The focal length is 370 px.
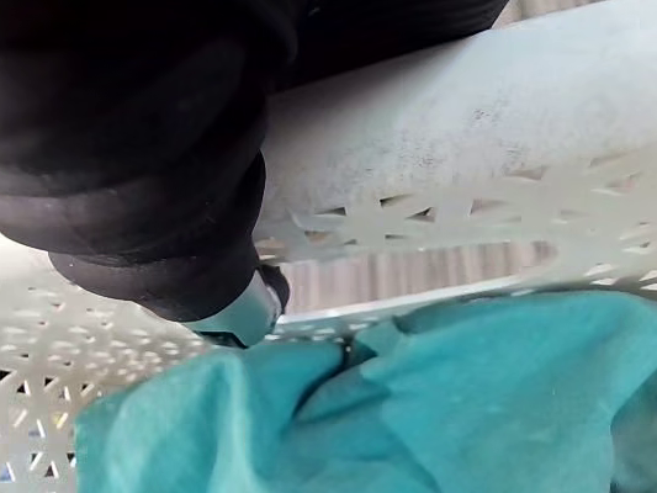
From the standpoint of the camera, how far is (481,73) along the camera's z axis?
0.248 feet

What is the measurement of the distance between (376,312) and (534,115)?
0.284 feet

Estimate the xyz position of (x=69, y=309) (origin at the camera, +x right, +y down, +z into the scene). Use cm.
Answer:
(-9.5, 2.3, 13.1)

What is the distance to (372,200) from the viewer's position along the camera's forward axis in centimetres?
8.0

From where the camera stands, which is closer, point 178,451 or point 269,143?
point 269,143

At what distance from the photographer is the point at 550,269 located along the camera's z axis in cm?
12.0

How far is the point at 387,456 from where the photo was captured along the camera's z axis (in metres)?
0.127

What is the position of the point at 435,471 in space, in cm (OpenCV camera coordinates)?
(3.5, 7.5, 12.2)

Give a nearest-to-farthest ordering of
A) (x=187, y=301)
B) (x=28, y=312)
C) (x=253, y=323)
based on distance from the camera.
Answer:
(x=187, y=301), (x=253, y=323), (x=28, y=312)

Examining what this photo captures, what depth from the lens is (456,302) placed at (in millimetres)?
137

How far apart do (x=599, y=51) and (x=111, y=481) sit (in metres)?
0.209

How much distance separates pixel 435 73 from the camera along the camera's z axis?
0.076 metres

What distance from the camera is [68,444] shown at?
18.2cm

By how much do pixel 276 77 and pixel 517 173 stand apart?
0.173 ft

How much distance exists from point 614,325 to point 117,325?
17.9 centimetres

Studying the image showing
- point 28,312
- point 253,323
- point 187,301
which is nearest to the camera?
point 187,301

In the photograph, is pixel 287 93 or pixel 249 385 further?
pixel 249 385

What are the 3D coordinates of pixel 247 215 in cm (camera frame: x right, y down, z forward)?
(-1.5, -0.6, 6.7)

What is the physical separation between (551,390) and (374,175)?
0.330ft

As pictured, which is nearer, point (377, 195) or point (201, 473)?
point (377, 195)

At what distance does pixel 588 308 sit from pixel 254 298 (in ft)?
0.353

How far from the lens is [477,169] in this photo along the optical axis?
78mm

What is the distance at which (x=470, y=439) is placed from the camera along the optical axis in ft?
0.409
